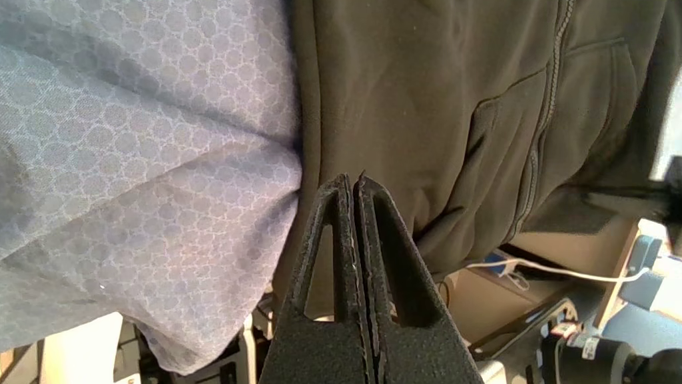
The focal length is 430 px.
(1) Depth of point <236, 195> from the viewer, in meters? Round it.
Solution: 0.17 m
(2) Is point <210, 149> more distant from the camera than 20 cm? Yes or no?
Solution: no
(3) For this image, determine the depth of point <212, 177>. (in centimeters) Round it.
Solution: 16 cm
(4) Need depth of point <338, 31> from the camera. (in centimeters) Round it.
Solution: 18 cm
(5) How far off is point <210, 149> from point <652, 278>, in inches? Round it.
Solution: 58 in
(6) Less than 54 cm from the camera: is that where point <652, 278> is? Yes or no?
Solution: no
